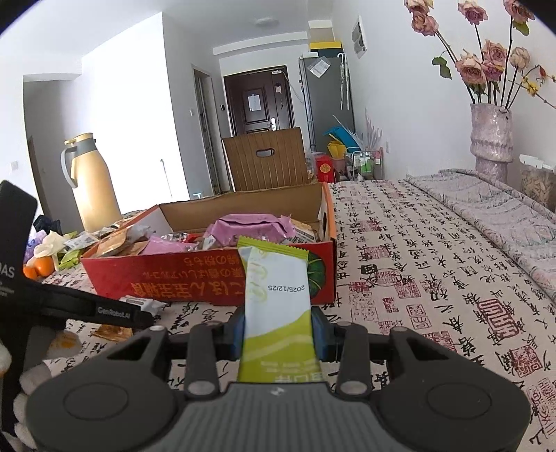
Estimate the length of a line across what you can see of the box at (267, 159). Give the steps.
Real size ≈ 37.0 cm
Edge pixels: (228, 165), (304, 155)
Size in pixels = √((304 − 228)² + (165 − 155)²) = 77 px
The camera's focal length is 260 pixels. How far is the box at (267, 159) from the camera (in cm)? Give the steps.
Distance from the camera = focal length × real size / size in pixels = 260 × 37.0 / 77 = 124.9 cm
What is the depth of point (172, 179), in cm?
267.2
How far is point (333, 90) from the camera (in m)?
2.514
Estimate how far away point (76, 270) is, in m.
0.411
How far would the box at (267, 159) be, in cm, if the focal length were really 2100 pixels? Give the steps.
Distance from the camera = focal length × real size / size in pixels = 2100 × 37.0 / 77 = 1009.1 cm
